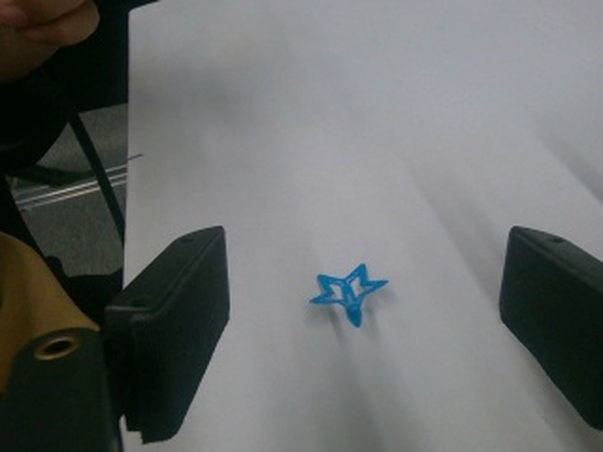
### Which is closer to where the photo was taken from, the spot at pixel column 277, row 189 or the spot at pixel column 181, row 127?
Pretty sure it's the spot at pixel column 277, row 189.

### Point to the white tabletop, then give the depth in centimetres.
column 300, row 113, 24.9 cm

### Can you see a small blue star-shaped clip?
Yes

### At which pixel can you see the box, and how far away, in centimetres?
I don't see the box anywhere in the frame.

